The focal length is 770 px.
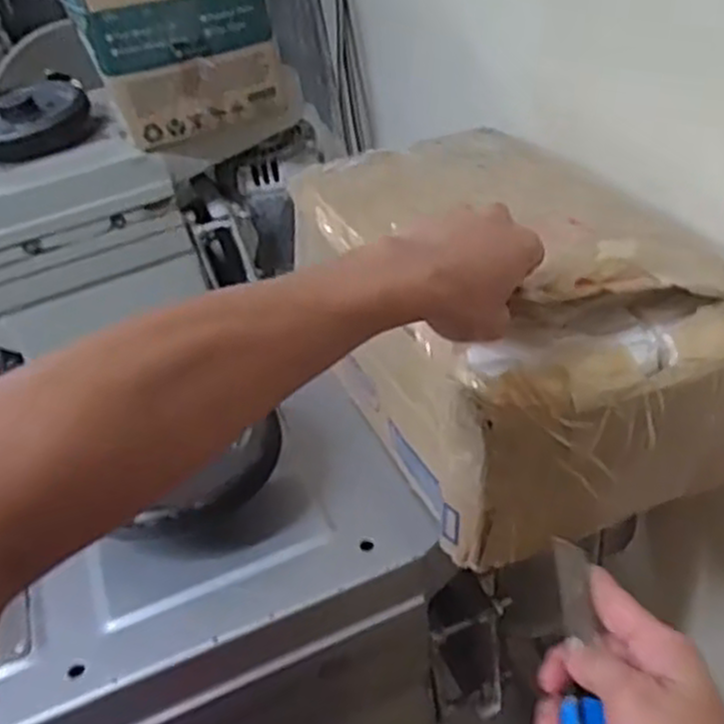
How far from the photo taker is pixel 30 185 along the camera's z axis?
1.213m

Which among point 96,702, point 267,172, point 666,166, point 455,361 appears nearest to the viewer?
point 455,361

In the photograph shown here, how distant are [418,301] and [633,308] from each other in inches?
8.89

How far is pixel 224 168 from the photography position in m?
1.374

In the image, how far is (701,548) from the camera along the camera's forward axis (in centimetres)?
85.2

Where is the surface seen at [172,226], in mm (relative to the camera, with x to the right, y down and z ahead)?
(-289, -213, 1272)

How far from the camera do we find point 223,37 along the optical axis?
3.657ft

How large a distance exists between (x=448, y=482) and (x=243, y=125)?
820 mm

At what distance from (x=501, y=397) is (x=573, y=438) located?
0.064m

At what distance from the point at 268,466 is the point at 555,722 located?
0.340 meters

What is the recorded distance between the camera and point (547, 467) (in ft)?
1.744

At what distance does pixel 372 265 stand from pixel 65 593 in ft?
1.344

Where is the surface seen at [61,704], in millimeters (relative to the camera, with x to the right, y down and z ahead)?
(-205, 240, 568)

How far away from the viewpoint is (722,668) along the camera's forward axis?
895 millimetres

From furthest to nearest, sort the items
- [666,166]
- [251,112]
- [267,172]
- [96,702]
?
[267,172]
[251,112]
[666,166]
[96,702]

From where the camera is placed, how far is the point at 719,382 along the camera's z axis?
1.743ft

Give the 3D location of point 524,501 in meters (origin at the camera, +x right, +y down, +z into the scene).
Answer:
(0.119, 0.101, 0.544)

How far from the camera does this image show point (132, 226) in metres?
1.248

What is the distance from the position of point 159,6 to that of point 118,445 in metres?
0.958

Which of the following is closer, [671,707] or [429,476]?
[671,707]

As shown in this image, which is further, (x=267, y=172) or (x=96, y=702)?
(x=267, y=172)

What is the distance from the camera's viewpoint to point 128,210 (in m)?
1.241
